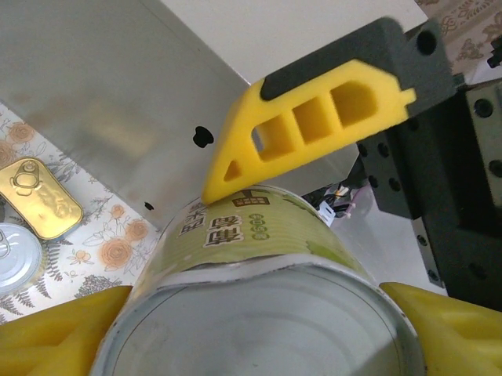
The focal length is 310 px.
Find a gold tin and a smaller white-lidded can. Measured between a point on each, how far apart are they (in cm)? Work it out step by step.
Gold tin: pixel (30, 188), depth ~ 35.1 cm
Smaller white-lidded can: pixel (21, 254), depth ~ 32.1 cm
Gap across the image ~ 7.2 cm
Depth gap = 35.1 - 32.1 = 3.0 cm
Straight-line distance = sqrt(gap across the image**2 + depth gap**2) = sqrt(7.2**2 + 3.0**2) = 7.8 cm
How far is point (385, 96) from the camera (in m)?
0.078
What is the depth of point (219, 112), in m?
0.181
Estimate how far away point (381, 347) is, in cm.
7.0
